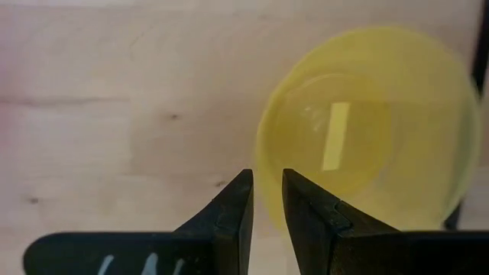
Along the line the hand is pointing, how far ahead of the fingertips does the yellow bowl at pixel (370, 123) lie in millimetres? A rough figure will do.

59 mm

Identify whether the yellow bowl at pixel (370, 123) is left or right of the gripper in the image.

right

